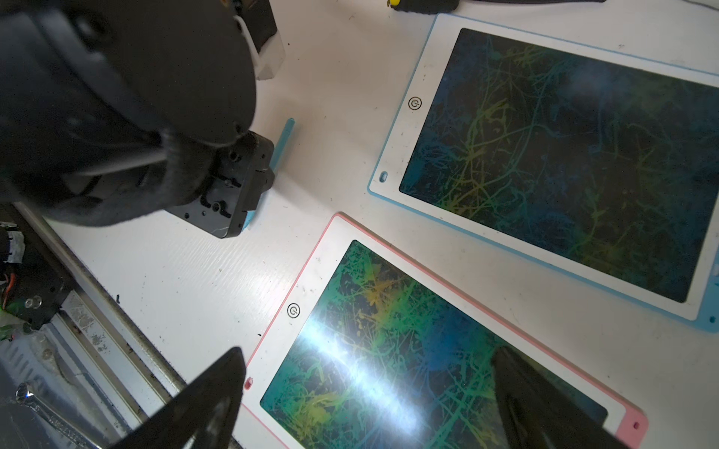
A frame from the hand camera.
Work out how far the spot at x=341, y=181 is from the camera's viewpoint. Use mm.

248

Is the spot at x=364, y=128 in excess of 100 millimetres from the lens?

Yep.

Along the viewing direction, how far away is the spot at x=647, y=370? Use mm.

187

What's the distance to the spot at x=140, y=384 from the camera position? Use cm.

25.2

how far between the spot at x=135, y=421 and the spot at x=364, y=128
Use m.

0.351

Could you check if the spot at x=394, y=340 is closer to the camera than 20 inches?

Yep.

